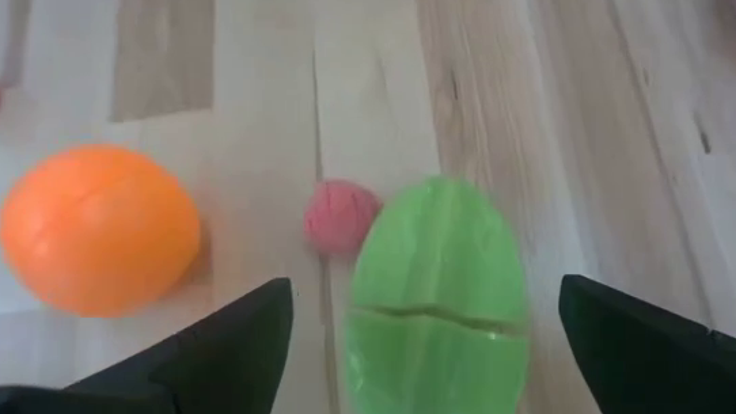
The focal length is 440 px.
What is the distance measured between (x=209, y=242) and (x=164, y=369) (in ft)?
0.347

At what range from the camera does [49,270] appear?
0.393ft

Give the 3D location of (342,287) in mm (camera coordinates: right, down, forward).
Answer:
(-8, 28, 152)

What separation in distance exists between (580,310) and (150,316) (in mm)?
141

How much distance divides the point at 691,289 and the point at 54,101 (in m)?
0.254

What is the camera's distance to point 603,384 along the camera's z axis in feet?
0.280

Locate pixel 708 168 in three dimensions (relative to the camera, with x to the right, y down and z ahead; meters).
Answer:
(0.117, -0.013, 0.145)

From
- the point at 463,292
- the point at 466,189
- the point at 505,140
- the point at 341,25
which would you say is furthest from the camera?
the point at 341,25

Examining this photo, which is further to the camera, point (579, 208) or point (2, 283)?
point (2, 283)

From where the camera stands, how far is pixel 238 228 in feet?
0.537

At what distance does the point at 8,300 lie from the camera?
16.9 centimetres

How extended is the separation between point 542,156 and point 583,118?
21 mm

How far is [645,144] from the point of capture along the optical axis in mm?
151

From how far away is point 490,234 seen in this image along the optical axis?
121mm

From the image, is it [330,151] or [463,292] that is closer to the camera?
[463,292]

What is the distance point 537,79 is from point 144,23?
0.168 meters

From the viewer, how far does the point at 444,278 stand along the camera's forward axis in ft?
0.373

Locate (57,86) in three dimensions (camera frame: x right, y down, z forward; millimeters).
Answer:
(-133, -52, 195)

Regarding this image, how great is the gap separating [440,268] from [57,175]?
10.9 cm

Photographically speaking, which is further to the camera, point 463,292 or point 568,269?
point 568,269

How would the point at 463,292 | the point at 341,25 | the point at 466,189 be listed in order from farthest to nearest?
the point at 341,25 > the point at 466,189 > the point at 463,292

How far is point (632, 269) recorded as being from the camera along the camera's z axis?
0.140 metres

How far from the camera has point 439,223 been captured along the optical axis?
0.124 meters
